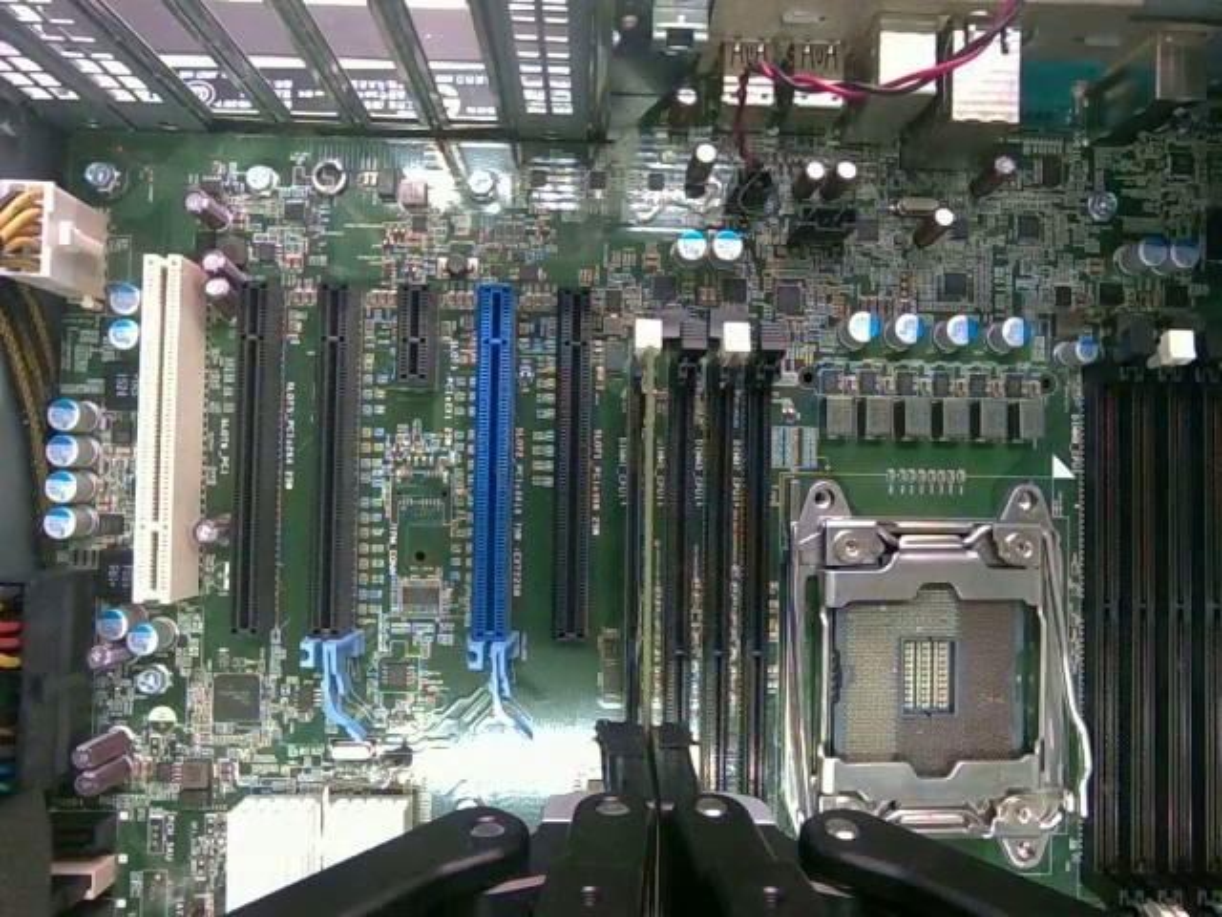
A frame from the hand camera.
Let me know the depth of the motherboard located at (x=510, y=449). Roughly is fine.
about 0.20 m
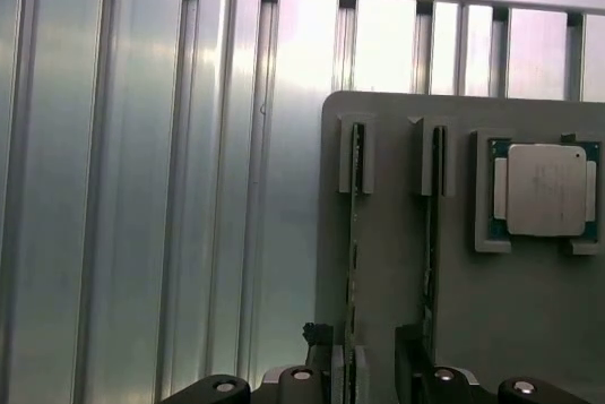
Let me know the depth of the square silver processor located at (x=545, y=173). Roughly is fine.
about 0.21 m
